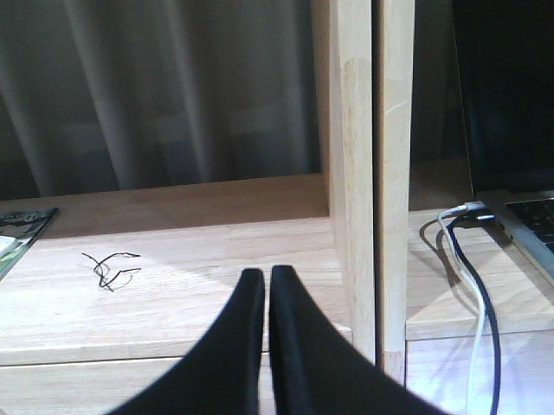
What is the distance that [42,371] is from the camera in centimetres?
36.3

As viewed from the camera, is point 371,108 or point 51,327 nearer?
point 371,108

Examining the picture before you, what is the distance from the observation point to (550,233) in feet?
1.299

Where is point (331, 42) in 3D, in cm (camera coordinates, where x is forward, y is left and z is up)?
(28.6, -4.3, 9.8)

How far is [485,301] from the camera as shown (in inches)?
13.19

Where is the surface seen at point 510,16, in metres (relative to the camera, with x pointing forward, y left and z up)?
(0.462, -0.261, 0.186)

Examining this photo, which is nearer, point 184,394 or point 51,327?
point 184,394

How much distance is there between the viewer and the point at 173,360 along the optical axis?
353 millimetres

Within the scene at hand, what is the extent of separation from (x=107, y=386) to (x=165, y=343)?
73mm

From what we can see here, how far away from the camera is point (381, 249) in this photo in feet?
0.989

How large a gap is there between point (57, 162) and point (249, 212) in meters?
0.361

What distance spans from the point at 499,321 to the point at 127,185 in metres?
0.541

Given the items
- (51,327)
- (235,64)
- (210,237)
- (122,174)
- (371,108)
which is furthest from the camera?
(122,174)

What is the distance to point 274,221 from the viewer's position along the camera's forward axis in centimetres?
50.0

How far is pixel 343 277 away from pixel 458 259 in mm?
104

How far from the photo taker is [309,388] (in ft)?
0.210

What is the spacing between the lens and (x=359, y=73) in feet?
0.815

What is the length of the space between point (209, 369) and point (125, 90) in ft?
2.051

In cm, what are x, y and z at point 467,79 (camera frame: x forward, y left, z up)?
(47.2, -21.9, 12.0)

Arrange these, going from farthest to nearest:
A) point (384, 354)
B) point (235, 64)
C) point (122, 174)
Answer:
point (122, 174) → point (235, 64) → point (384, 354)

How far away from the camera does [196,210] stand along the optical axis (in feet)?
1.798

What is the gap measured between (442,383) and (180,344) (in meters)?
0.220

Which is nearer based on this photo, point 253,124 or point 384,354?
point 384,354
